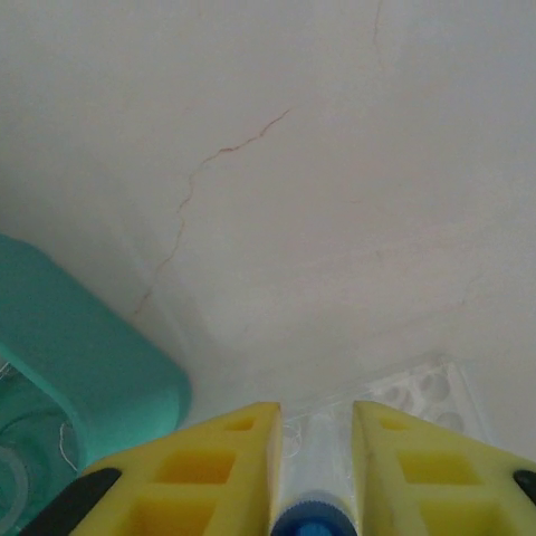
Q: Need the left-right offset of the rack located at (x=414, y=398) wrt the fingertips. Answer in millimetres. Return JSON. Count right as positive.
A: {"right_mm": 54}
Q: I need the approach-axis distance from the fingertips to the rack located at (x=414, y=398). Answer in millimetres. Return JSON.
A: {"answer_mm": 114}
